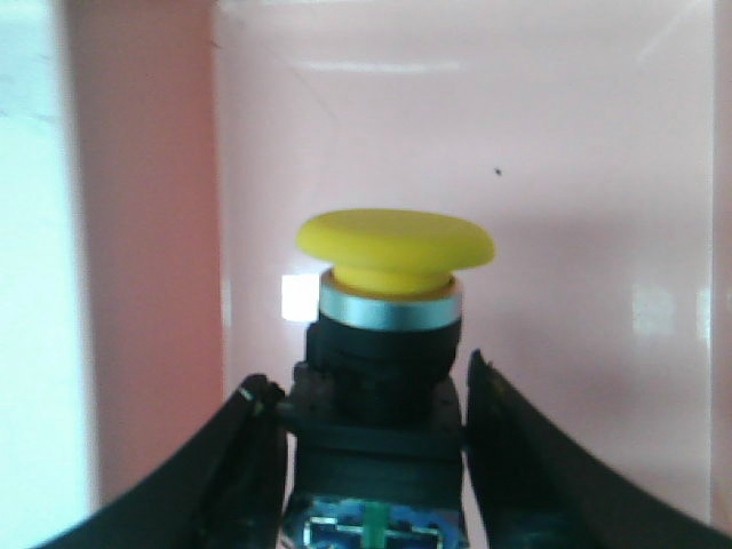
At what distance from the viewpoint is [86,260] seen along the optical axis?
0.552 feet

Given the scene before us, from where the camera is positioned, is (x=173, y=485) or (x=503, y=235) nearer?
(x=173, y=485)

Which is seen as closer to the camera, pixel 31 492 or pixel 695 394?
pixel 695 394

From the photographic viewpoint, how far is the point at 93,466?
17.3 centimetres

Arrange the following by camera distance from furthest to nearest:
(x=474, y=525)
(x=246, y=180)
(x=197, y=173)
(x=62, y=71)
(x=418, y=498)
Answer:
1. (x=246, y=180)
2. (x=197, y=173)
3. (x=62, y=71)
4. (x=418, y=498)
5. (x=474, y=525)

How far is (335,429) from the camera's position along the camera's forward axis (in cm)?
9.7

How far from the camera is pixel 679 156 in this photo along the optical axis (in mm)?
243

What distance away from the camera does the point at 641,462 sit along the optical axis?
24.8cm

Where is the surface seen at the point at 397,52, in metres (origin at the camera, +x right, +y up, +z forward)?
(0.016, 0.094, 0.253)

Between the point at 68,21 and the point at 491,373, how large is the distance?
152 mm

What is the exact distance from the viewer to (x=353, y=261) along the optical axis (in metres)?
0.098

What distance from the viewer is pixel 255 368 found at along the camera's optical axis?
264mm

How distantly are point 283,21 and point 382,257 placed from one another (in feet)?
0.648

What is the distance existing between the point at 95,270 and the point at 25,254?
0.143 metres

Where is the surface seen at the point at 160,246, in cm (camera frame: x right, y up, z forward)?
(-7.4, 0.5, 20.7)

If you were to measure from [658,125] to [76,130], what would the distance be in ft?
0.738

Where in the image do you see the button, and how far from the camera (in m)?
(388, 344), 0.098 m

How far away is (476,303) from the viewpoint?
25.4 cm
